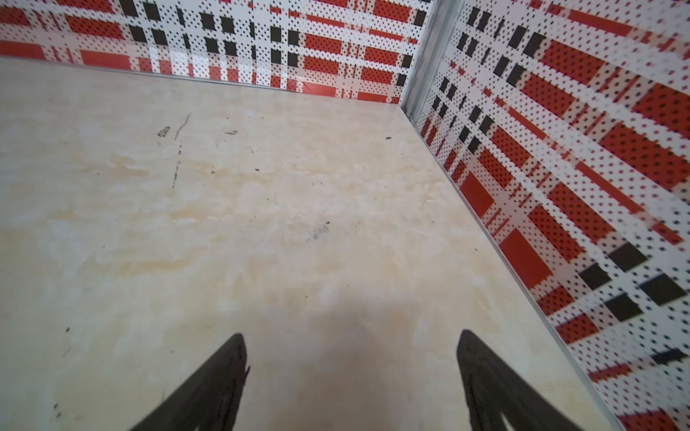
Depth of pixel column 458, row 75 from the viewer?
About 0.421 m from the camera.
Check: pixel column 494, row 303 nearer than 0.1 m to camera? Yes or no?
no
